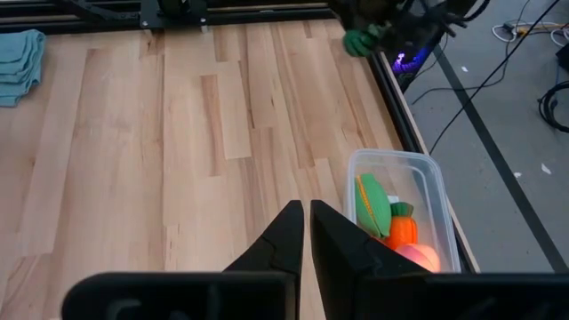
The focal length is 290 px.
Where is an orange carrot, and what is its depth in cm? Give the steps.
Location: (402, 226)
Edge pixels: (390, 225), (416, 225)
Span in the image = 416 − 390 = 26 px
Real span ≈ 3.5 cm
Distance = focal length × real span / span in the image = 290 × 3.5 / 26 = 39.0 cm
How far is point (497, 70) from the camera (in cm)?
176.7
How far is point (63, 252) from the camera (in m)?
0.376
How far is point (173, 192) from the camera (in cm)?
42.4
